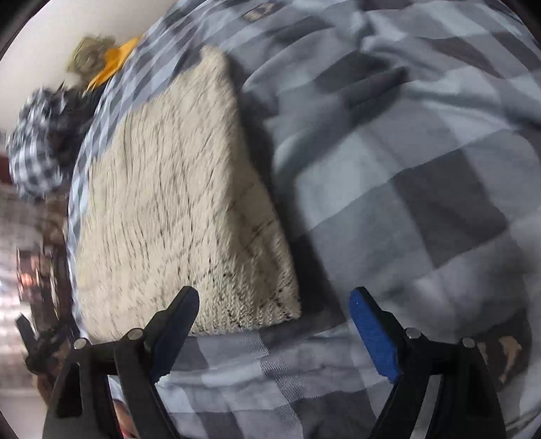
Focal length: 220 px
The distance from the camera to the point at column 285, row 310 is 122 millimeters.
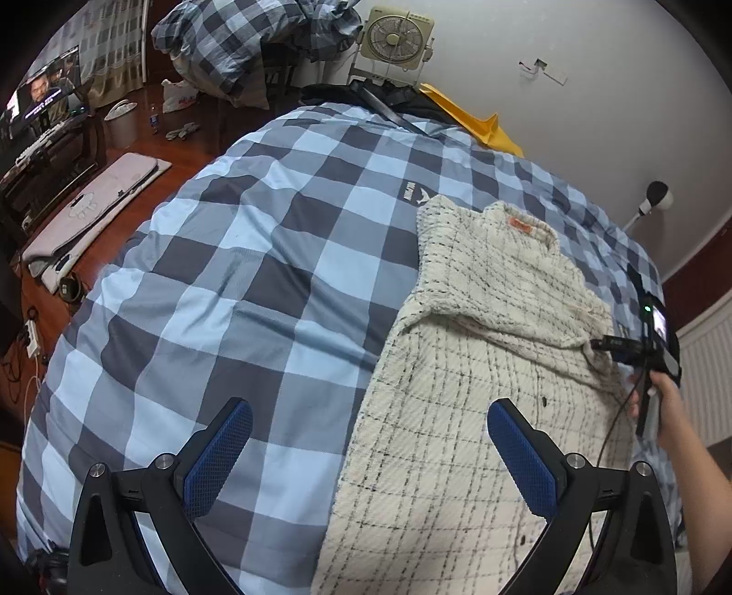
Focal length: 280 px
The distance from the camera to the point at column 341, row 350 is 309 millimeters.
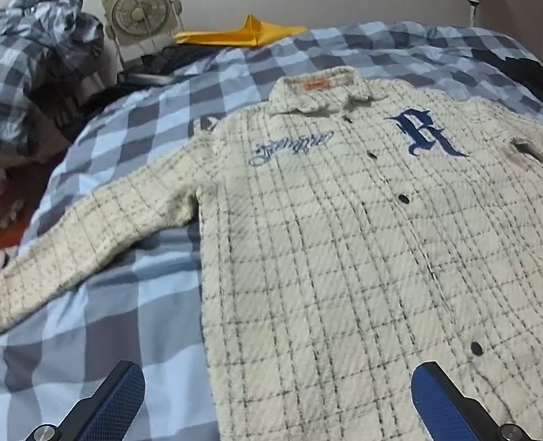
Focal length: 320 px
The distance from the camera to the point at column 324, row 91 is 609 millimeters.
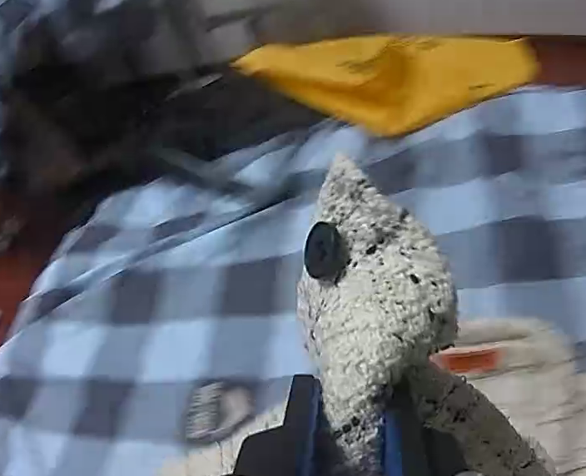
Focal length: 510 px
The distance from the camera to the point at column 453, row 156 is 632 millimeters.
